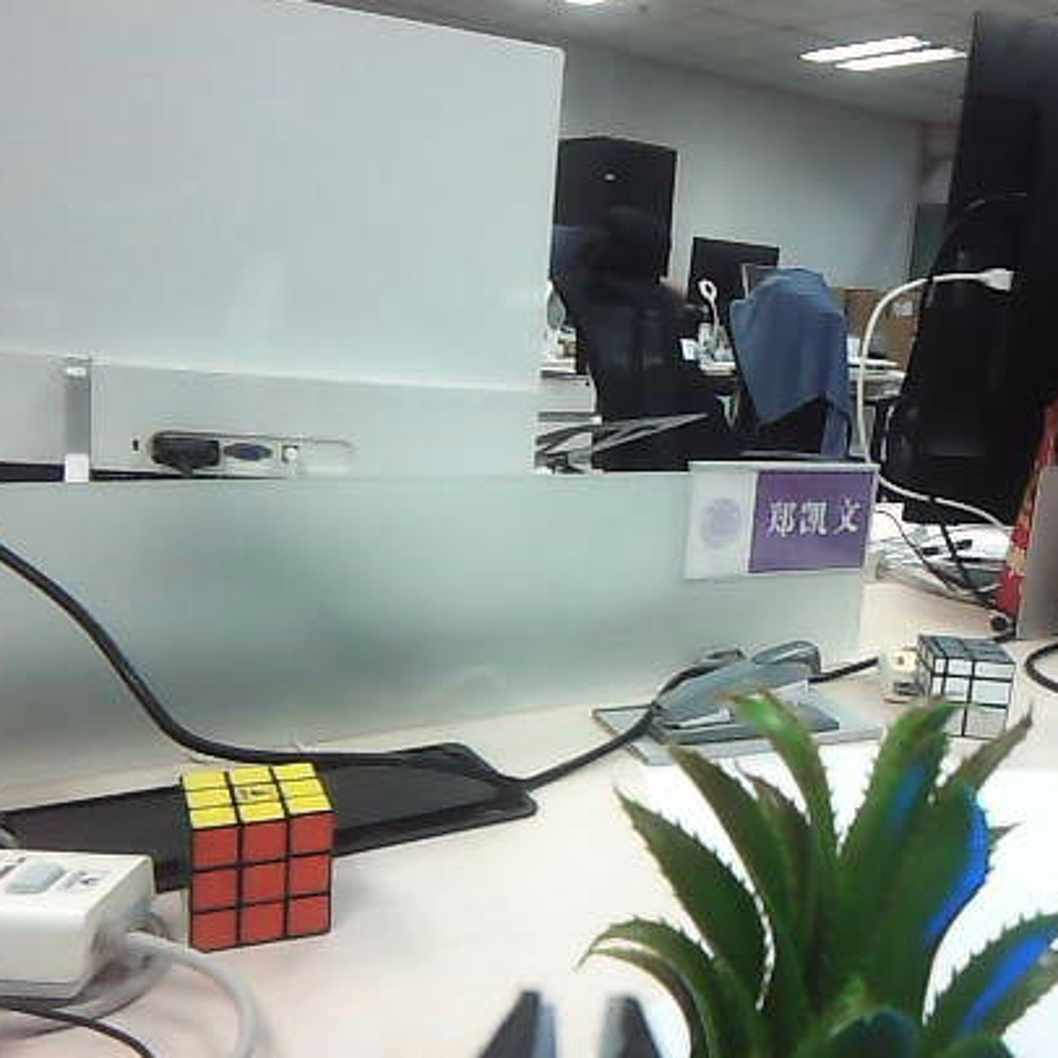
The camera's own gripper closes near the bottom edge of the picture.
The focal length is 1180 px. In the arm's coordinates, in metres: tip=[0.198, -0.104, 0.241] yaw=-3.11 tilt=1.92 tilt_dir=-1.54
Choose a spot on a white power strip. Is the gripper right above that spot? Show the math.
White power strip: at (14, 921)
Going straight down, the gripper lands: below the picture
Offset right in the picture ≈ -0.236 m
Offset up in the picture ≈ 0.322 m
Picture right, in the arm's axes = (cos(yaw), sin(yaw)) = (cos(-3.11), sin(-3.11)) = (-1.000, -0.032)
Picture up, in the arm's axes = (-sin(yaw), cos(yaw)) = (0.032, -1.000)
Move = offset right · picture right + offset up · picture up = -0.236 · (-1.000, -0.032) + 0.322 · (0.032, -1.000) = (0.246, -0.314) m
Target = tip + move = (0.198, -0.104) + (0.246, -0.314) = (0.444, -0.418) m
Length of the move = √(0.246² + (-0.314)²) = 0.399 m
Lined up (within 0.02 m)? 0.399 ≥ 0.02, so no
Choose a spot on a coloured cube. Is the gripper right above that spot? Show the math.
Coloured cube: at (264, 822)
Going straight down, the gripper lands: below the picture
Offset right in the picture ≈ -0.167 m
Offset up in the picture ≈ 0.385 m
Picture right, in the arm's axes = (cos(yaw), sin(yaw)) = (cos(-3.11), sin(-3.11)) = (-1.000, -0.032)
Picture up, in the arm's axes = (-sin(yaw), cos(yaw)) = (0.032, -1.000)
Move = offset right · picture right + offset up · picture up = -0.167 · (-1.000, -0.032) + 0.385 · (0.032, -1.000) = (0.179, -0.380) m
Target = tip + move = (0.198, -0.104) + (0.179, -0.380) = (0.377, -0.484) m
Length of the move = √(0.179² + (-0.380)²) = 0.420 m
Lined up (within 0.02 m)? 0.420 ≥ 0.02, so no
